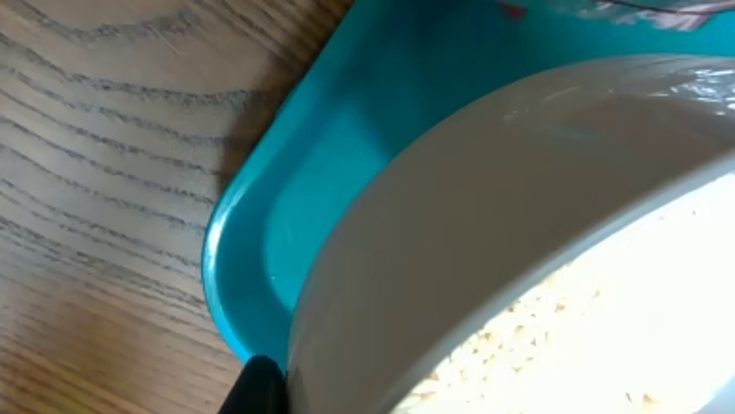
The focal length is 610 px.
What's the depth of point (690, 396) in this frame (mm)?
That's 128mm.

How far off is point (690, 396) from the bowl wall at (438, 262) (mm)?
87mm or so.

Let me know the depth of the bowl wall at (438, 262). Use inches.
Around 2.6in.

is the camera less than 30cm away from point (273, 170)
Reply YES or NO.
YES.

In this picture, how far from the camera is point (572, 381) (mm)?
Estimated at 118mm.

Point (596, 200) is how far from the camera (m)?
It's 0.059m away.

